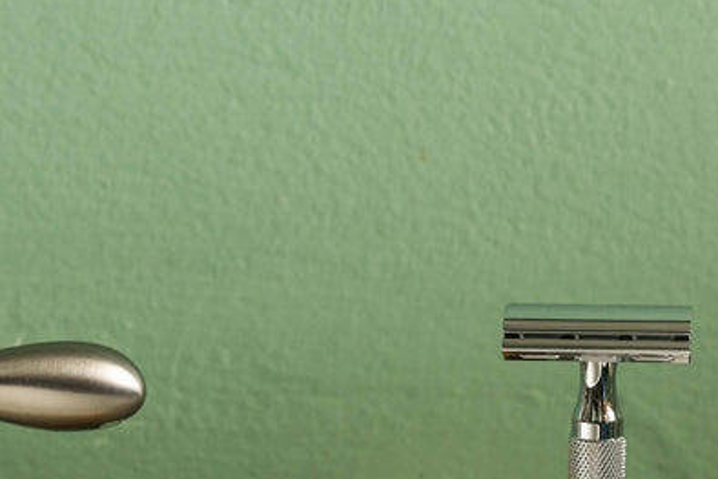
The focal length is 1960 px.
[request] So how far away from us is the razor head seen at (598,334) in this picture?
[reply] ~444 millimeters
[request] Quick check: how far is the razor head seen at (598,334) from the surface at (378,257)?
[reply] ~106 millimeters
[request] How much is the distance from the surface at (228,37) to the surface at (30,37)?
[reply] ~52 millimeters
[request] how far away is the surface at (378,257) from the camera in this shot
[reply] ~535 millimeters
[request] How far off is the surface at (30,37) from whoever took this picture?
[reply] ~505 millimeters
